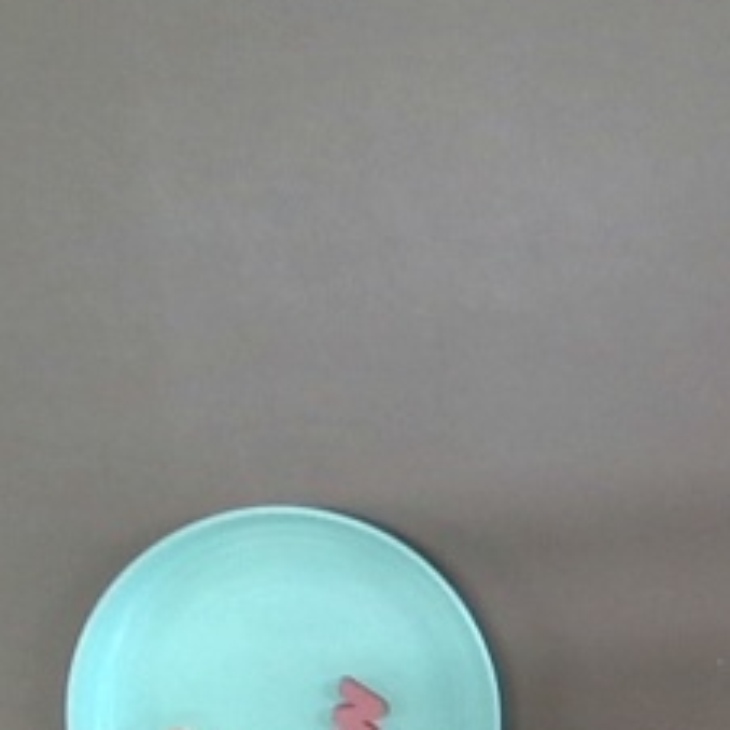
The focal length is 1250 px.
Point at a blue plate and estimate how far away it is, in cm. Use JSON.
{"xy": [285, 709], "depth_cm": 59.1}
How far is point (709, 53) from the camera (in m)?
0.565
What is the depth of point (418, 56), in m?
0.567
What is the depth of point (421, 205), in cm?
57.3
